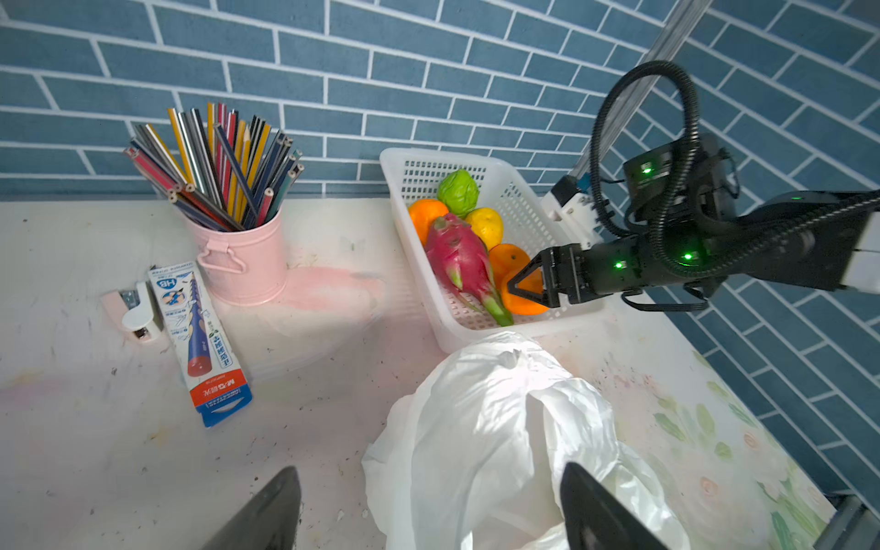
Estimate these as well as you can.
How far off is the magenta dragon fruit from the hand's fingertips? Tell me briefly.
Close to 35.8 cm.
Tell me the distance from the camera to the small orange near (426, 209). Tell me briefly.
Close to 48.3 cm.
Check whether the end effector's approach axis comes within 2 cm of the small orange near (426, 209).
Yes
